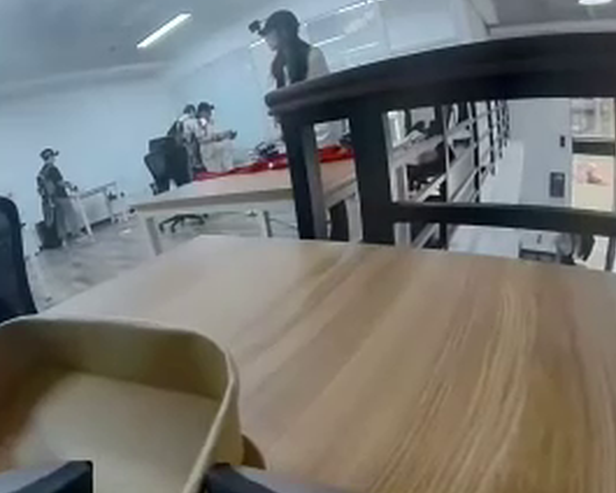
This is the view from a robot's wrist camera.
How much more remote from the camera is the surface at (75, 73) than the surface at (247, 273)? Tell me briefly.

Estimated 427.4 cm.

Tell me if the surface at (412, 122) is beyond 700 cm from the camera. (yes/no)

No.

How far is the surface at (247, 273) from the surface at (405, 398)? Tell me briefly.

Somewhere around 31.8 cm.

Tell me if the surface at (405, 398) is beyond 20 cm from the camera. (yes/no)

Yes.

